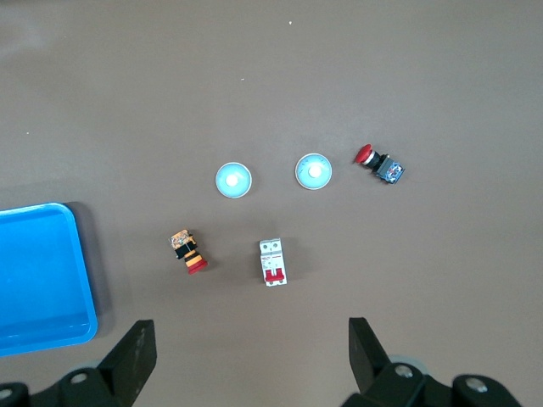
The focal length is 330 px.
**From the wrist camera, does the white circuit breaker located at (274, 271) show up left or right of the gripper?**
Right

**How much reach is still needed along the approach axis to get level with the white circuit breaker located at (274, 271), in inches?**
Roughly 14.7 in

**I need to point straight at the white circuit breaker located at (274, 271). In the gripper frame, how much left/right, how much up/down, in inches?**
Right 0.6 in, down 3.8 in

